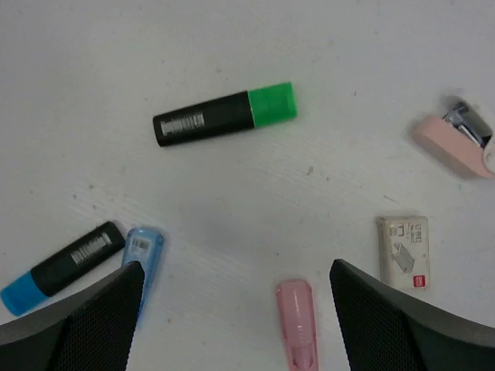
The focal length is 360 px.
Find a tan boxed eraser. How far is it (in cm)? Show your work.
Pixel: (403, 254)
Endpoints: (380, 254), (428, 251)
Span in the image = √((428 - 380)² + (254 - 251)²) = 48 px
Real span ≈ 3.3 cm
Distance from the camera = focal length × real span / span in the image = 360 × 3.3 / 48 = 24.8 cm
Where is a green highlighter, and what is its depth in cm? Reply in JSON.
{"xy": [224, 116], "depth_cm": 25.4}
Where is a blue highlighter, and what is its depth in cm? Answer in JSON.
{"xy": [61, 268], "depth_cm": 27.0}
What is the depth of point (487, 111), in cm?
23.4
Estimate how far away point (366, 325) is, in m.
0.109
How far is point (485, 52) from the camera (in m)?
0.254
